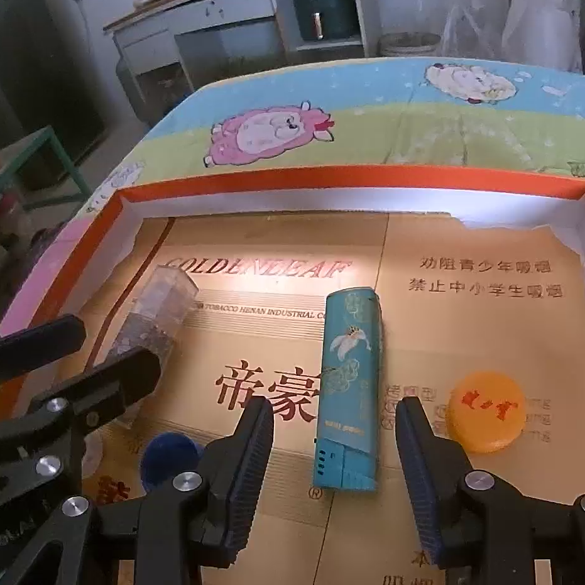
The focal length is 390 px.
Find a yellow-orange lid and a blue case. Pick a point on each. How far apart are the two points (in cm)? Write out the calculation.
Yellow-orange lid: at (486, 413), depth ≈ 12.4 cm
Blue case: at (352, 322), depth ≈ 15.4 cm
Gap in the image plane ≈ 5.5 cm
Depth gap = 15.4 - 12.4 = 3.0 cm
Straight-line distance = sqrt(gap in the image plane^2 + depth gap^2) = sqrt(5.5^2 + 3.0^2) = 6.3 cm
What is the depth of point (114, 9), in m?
1.534
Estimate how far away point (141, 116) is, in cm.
184.1
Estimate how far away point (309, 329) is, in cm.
17.2
